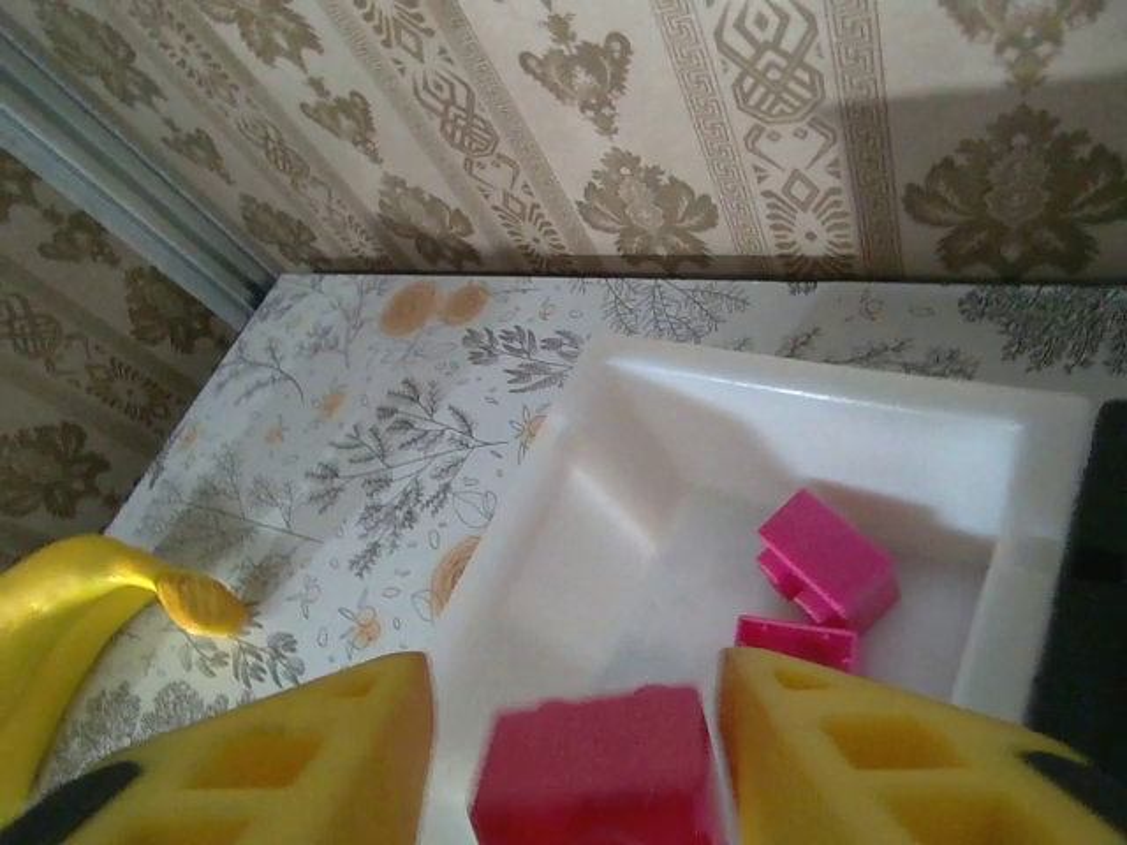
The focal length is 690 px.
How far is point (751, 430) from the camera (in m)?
0.188
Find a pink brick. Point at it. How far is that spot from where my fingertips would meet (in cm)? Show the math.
Where the fingertips would meet: at (577, 683), depth ≈ 9.3 cm
Pink brick: at (832, 646), depth ≈ 17.8 cm
Ahead = object depth - fingertip depth = 17.8 - 9.3 = 8.5 cm
Right of the fingertips ≈ 6.7 cm
Down from the fingertips ≈ 2.3 cm
Total distance = sqrt(ahead^2 + right^2 + down^2) = sqrt(8.5^2 + 6.7^2 + 2.3^2) = 11.1 cm
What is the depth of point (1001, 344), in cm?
22.7
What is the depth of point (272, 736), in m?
0.071
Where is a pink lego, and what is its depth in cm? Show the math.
Location: (819, 562)
Edge pixels: (769, 520), (883, 614)
Span in pixels = sqrt((883 - 769)^2 + (614 - 520)^2) = 148 px
Real span ≈ 4.0 cm
Distance from the camera = focal length * real span / span in pixels = 690 * 4.0 / 148 = 18.6 cm
